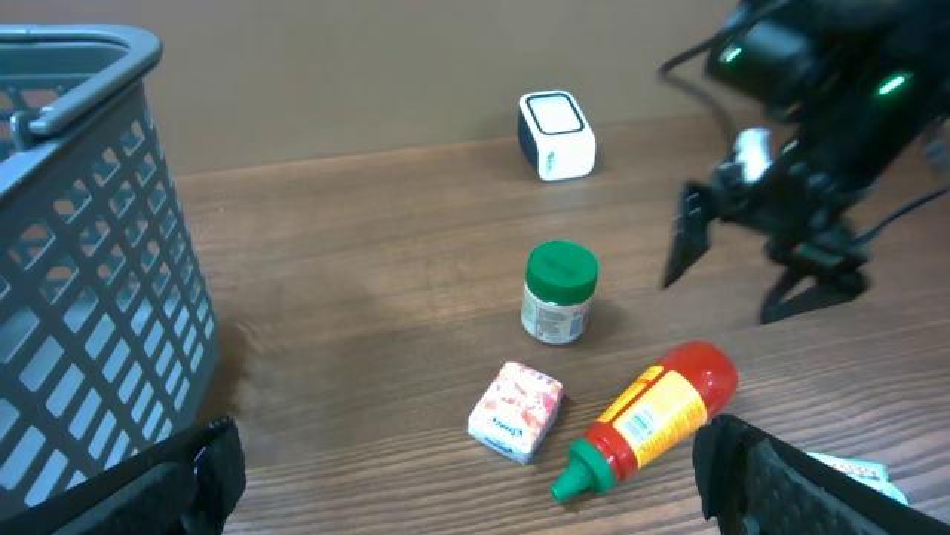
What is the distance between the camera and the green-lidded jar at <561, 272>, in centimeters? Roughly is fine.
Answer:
44 cm
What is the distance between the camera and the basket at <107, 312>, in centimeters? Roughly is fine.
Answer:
28 cm
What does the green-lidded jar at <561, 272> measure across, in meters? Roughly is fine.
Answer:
0.06 m
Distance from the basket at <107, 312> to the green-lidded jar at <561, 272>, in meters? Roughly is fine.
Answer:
0.33 m
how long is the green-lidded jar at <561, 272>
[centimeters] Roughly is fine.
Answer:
10 cm
